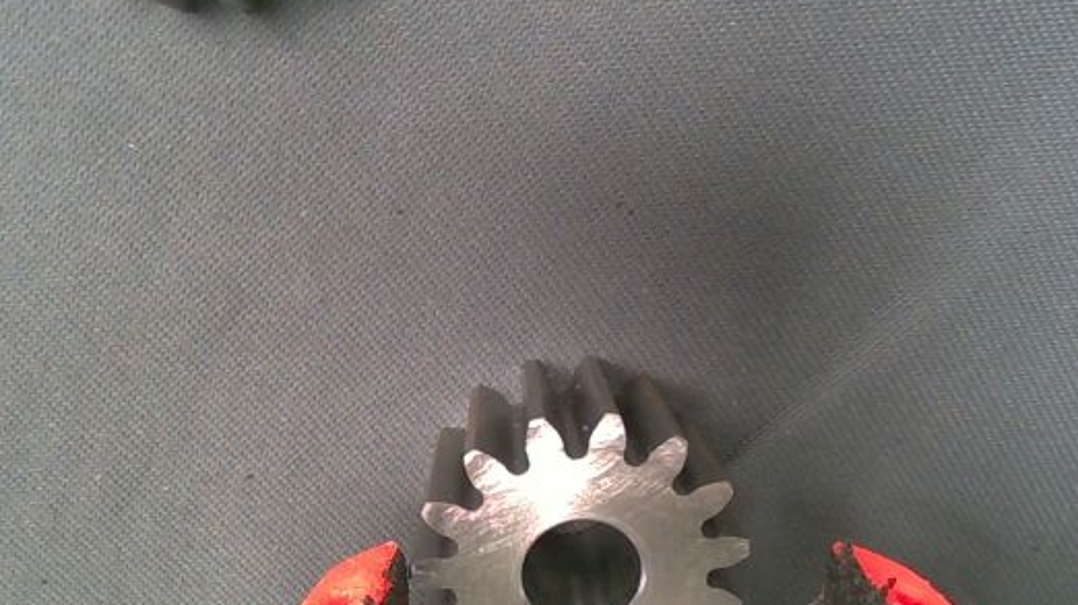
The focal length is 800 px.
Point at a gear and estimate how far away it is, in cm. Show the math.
Pixel: (579, 566)
Opposite edges: (427, 521), (745, 553)
Size in the image = √((745 - 427)² + (553 - 521)²) = 320 px
Actual size ≈ 3.8 cm
Distance from the camera = focal length · actual size / size in the image = 800 · 3.8 / 320 = 9.5 cm
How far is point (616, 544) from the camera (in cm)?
10.1
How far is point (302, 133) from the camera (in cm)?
10.3
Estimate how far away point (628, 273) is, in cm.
11.1
